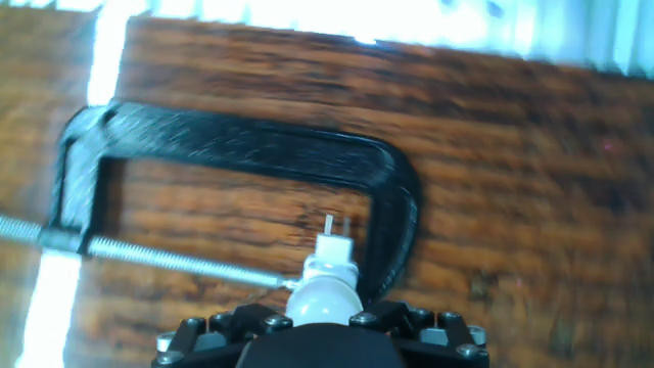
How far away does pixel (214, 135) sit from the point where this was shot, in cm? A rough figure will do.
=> I'd estimate 37 centimeters.
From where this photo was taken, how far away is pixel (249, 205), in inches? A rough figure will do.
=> Depth: 15 inches.
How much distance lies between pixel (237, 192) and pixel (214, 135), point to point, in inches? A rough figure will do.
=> Approximately 2 inches.
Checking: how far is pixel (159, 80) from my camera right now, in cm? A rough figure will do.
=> Depth: 39 centimeters.
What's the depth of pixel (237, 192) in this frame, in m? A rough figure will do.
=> Its depth is about 0.39 meters.
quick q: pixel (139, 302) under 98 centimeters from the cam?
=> yes
